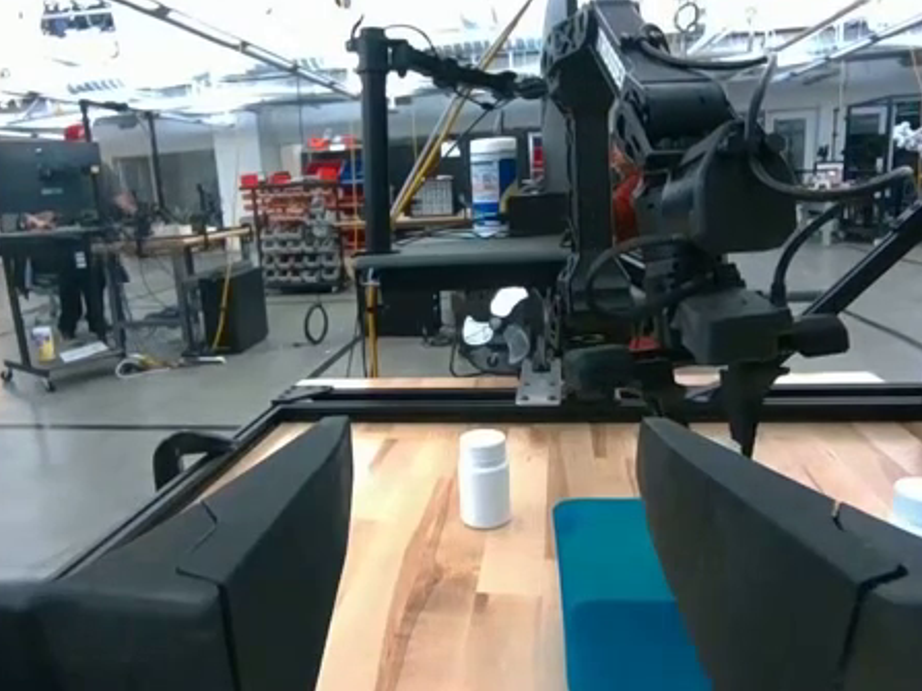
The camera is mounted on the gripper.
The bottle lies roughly 406 mm from the fingertips.
